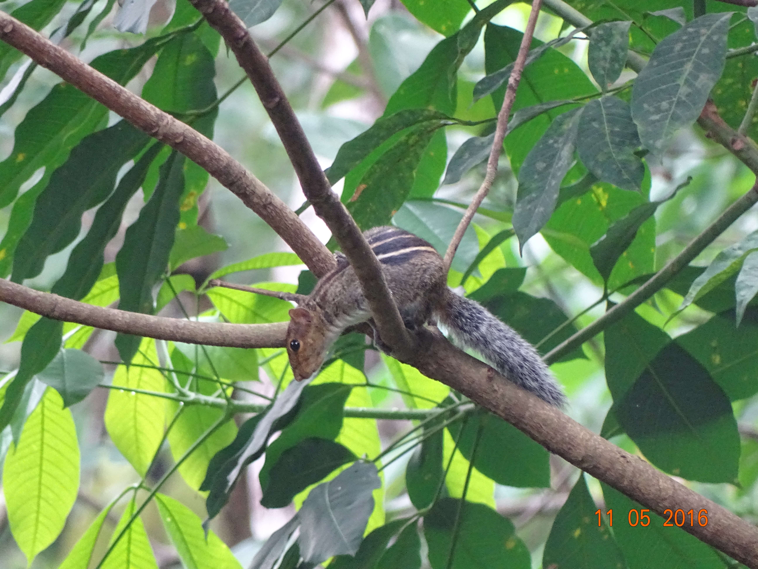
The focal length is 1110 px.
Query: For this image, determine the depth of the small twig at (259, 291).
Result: 76.3 cm.
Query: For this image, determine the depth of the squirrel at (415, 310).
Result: 89.3 cm.
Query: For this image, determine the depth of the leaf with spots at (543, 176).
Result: 75.8 cm.
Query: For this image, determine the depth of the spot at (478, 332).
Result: 89.6 cm.
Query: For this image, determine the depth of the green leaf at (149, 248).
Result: 90.5 cm.
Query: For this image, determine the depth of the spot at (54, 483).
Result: 103.9 cm.
